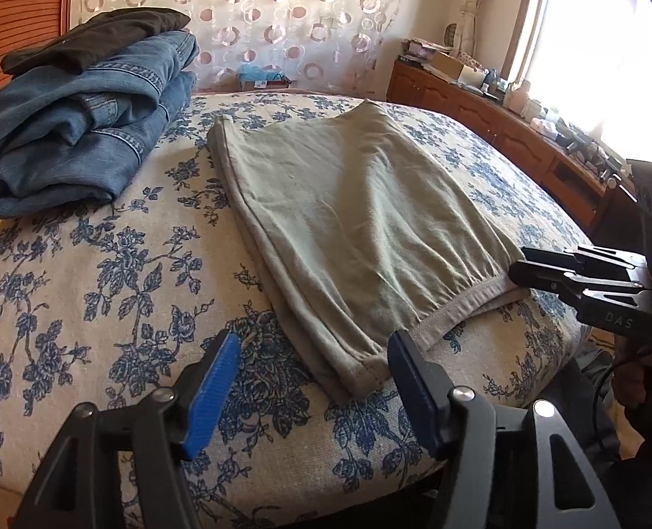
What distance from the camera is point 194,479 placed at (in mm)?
82

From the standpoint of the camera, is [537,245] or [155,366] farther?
[537,245]

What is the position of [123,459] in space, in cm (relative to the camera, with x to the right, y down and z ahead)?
(-8.0, 8.0, 7.8)

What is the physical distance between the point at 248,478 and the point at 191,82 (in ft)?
1.34

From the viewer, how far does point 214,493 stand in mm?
81

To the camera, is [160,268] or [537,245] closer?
[160,268]

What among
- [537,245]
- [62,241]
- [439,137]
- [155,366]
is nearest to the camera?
[155,366]

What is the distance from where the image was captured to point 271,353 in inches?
5.08

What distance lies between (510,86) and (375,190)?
1938 millimetres

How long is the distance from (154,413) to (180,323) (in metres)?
0.07

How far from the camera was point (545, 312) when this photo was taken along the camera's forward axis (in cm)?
18.2

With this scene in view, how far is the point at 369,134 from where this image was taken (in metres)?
0.28

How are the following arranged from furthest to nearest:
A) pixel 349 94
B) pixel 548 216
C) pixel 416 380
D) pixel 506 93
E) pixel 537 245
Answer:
pixel 349 94
pixel 506 93
pixel 548 216
pixel 537 245
pixel 416 380

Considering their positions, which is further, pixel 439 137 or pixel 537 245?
pixel 439 137

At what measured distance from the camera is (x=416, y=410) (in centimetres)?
7.9

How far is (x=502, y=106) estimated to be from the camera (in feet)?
4.46

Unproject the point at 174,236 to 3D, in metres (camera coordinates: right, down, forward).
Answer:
(-0.095, -0.018, 0.166)

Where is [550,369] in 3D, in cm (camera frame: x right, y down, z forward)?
(15.8, 7.4, 15.3)

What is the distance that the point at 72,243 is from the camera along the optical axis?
14.3 cm

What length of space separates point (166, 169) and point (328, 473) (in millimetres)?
245

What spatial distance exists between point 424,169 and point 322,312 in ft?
0.55

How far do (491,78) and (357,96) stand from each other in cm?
102.6

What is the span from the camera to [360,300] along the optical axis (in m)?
0.15
